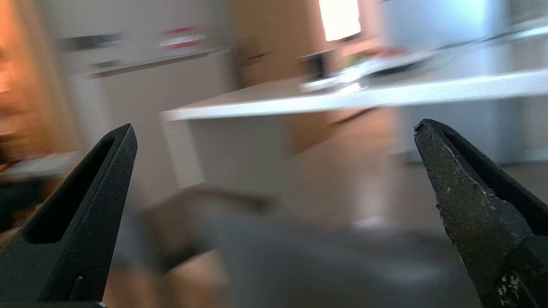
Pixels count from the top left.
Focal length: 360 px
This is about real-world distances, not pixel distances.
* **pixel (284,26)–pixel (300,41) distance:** 0.24 m
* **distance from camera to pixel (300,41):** 3.49 m
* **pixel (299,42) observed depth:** 3.49 m
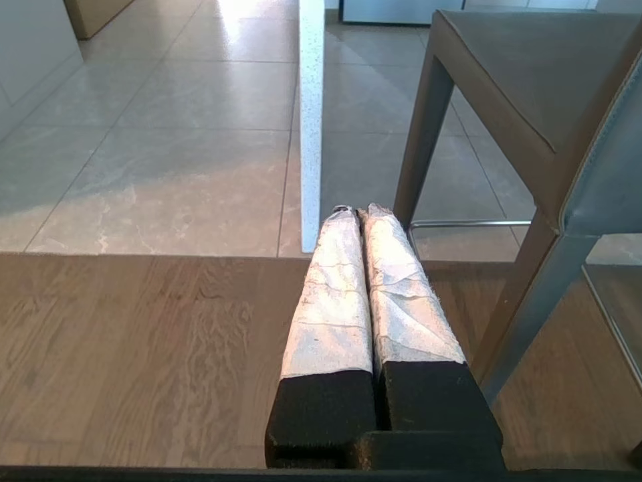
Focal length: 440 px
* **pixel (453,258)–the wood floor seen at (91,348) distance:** 0.81 m
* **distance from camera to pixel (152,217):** 1.13 m
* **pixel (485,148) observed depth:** 1.43 m
